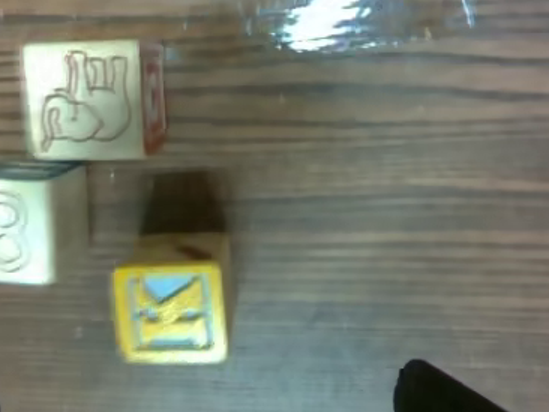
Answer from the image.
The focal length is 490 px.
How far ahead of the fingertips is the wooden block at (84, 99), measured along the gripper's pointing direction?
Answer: 0.051 metres
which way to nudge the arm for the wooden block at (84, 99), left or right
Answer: left
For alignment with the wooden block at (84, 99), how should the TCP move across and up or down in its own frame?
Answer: left: 0.031 metres and up: 0.044 metres
